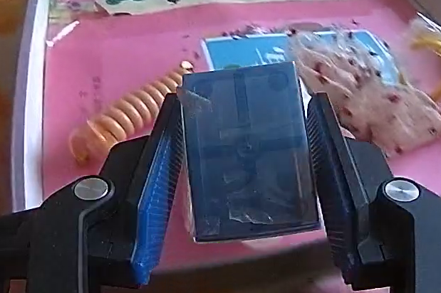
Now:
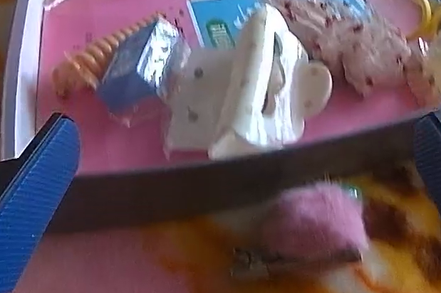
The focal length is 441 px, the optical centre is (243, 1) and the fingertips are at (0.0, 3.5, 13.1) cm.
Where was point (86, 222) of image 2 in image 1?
out of view
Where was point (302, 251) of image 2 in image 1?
out of view
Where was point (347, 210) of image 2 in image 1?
out of view
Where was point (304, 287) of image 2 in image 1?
out of view
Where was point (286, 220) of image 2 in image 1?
out of view
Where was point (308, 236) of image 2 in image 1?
out of view
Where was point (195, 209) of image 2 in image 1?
[219, 287]
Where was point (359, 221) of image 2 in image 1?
out of view
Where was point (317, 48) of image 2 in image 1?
[347, 113]
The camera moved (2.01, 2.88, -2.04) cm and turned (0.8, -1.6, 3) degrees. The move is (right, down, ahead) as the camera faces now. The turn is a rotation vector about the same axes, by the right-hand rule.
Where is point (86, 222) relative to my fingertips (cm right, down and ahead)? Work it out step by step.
Match in image 1: out of view, so can't triangulate
Depth by eye ~ 14.4 cm
Right of the camera ~ -5.9 cm
Down from the camera ~ 8.4 cm
Offset = (right, down, depth) - fingertips = (-5.9, 8.4, 14.4) - (0.0, 3.5, 13.1) = (-5.9, 4.9, 1.3) cm
Would closing now pinch that exact spot? no
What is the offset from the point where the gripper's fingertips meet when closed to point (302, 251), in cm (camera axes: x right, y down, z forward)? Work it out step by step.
Match in image 1: out of view, so can't triangulate
Depth by eye ~ 13.0 cm
Right of the camera ~ 2.0 cm
Down from the camera ~ 8.4 cm
Offset = (right, down, depth) - fingertips = (2.0, 8.4, 13.0) - (0.0, 3.5, 13.1) = (2.0, 4.9, -0.1) cm
Would closing now pinch that exact spot? no
